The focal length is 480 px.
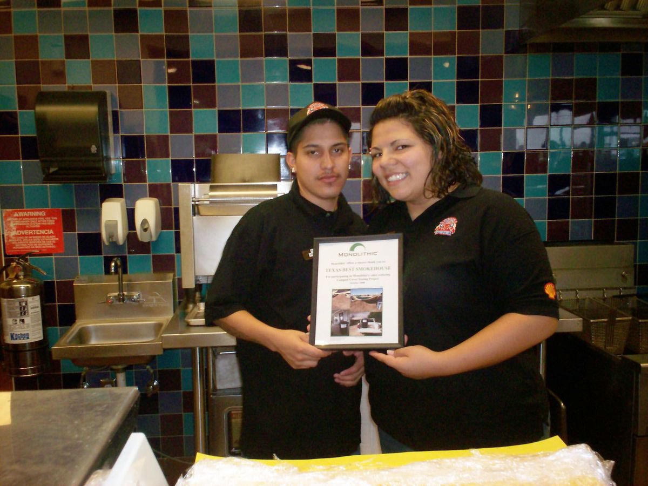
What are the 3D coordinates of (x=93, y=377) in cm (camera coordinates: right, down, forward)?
(-135, 79, 280)

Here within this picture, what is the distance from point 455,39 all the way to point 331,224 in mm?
1747

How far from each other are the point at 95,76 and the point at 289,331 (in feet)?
6.89

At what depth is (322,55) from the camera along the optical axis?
8.92ft

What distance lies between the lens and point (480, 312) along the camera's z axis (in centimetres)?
123

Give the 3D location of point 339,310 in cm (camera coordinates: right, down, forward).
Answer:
(4, 18, 126)

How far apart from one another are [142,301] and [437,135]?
2.03 metres

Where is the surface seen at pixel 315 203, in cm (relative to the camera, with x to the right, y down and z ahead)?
(-3, -13, 158)

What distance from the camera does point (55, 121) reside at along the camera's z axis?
2463 millimetres

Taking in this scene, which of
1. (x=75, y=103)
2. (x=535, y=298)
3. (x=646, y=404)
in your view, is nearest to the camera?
(x=535, y=298)

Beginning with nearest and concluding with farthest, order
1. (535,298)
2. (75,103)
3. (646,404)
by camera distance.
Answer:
(535,298) < (646,404) < (75,103)

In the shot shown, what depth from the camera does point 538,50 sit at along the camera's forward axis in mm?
2738

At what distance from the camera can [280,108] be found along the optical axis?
2.73m

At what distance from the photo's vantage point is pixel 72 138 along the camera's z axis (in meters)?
2.48

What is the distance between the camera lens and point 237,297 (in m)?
1.51

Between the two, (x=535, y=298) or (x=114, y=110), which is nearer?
(x=535, y=298)

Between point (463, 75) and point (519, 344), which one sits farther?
point (463, 75)

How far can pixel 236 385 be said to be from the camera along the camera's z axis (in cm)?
231

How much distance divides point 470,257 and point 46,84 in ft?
8.46

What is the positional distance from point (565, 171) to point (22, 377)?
328 cm

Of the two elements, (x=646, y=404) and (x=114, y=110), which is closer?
(x=646, y=404)

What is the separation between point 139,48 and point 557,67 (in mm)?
2377

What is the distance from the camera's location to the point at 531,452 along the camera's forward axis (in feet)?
2.30
